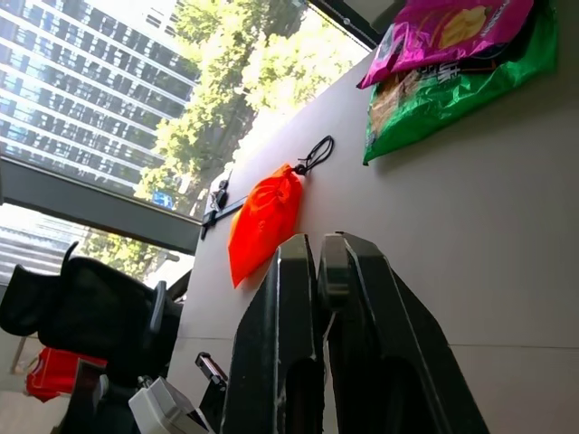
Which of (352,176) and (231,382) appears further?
(352,176)

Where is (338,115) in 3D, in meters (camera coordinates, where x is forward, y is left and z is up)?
(0.543, -0.079, 0.160)

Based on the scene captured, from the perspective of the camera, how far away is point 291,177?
0.550 meters

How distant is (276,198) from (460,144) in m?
0.258

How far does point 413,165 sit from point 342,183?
11.2cm

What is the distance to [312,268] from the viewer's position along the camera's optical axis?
76 millimetres

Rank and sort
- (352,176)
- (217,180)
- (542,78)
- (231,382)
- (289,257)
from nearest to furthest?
(231,382) < (289,257) < (542,78) < (352,176) < (217,180)

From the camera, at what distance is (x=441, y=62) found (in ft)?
1.132

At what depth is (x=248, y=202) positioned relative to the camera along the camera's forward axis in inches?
20.87

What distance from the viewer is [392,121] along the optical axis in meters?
0.379

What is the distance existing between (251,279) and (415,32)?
0.414m

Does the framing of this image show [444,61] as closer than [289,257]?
No

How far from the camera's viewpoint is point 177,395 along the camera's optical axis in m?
0.254

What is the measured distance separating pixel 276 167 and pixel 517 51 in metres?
0.422

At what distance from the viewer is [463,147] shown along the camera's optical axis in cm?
33.3

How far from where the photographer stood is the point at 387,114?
0.388 m

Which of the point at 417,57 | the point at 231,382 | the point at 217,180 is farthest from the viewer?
the point at 217,180

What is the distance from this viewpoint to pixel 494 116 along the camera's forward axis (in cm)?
31.5

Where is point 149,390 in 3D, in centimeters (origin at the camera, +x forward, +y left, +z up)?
(25.0, 9.6, -11.9)

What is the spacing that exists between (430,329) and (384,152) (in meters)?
0.363

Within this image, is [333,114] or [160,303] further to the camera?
[160,303]

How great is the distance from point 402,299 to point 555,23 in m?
0.325

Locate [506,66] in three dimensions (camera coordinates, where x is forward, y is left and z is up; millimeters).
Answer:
(287, -177, 125)
